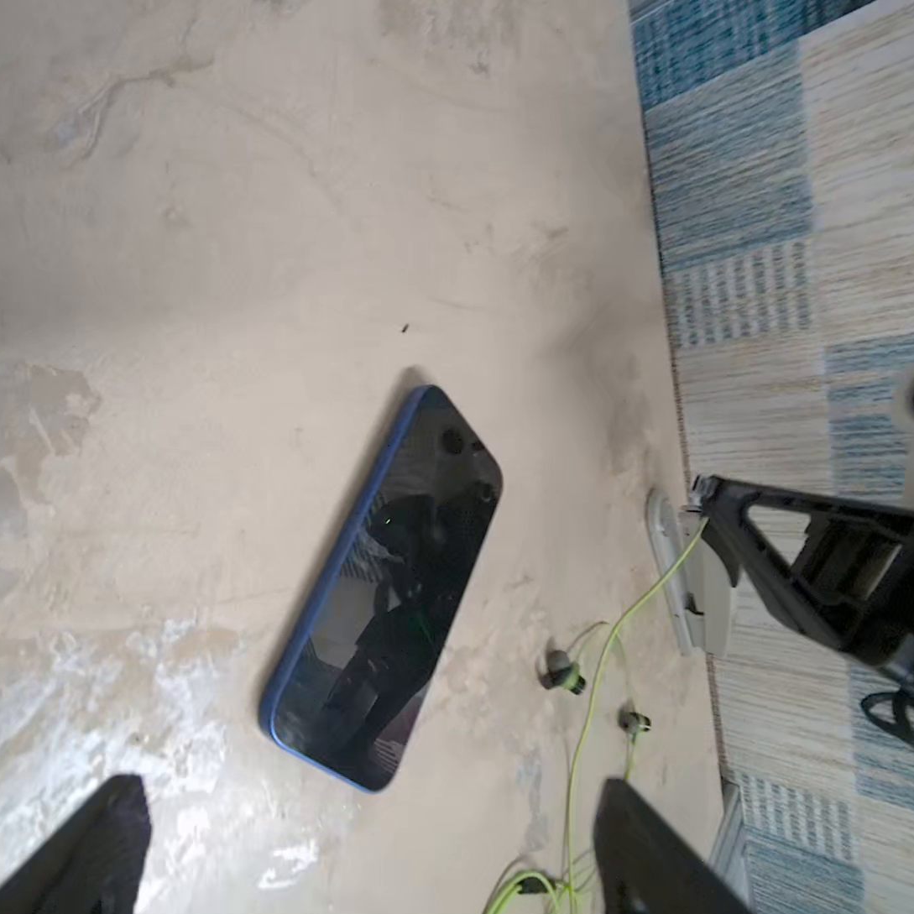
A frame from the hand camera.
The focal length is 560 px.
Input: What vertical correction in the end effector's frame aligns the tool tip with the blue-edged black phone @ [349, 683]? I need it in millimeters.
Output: 63 mm down
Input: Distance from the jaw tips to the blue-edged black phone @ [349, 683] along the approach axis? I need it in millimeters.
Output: approx. 90 mm
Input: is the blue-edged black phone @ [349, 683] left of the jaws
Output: yes
